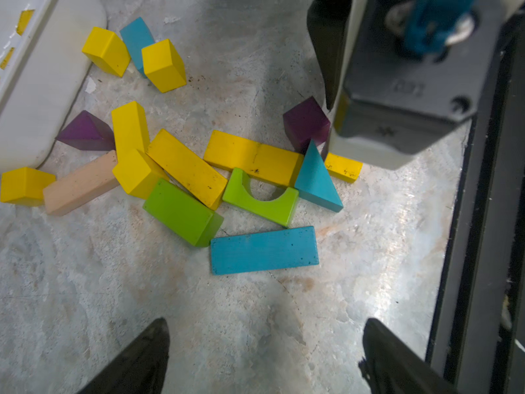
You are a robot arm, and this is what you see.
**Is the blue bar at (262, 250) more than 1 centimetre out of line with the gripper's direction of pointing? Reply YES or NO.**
YES.

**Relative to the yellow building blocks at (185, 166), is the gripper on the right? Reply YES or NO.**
YES.

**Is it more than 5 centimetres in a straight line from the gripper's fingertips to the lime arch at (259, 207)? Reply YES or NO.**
YES.

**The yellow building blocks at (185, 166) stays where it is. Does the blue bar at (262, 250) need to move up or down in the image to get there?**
Up.

